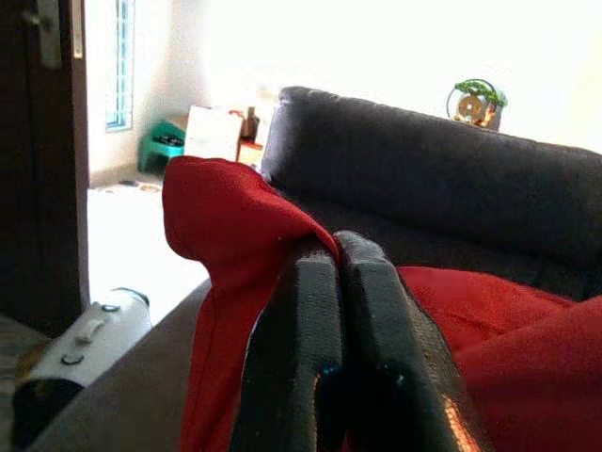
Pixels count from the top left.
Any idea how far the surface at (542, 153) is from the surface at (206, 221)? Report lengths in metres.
0.75m.
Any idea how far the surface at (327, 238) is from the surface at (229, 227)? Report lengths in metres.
0.03m.
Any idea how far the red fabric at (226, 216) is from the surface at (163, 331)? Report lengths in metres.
0.51m.
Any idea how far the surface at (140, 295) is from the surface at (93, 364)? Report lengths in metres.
0.27m.
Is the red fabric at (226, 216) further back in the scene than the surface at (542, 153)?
No.
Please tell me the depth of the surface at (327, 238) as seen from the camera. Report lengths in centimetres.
8cm.
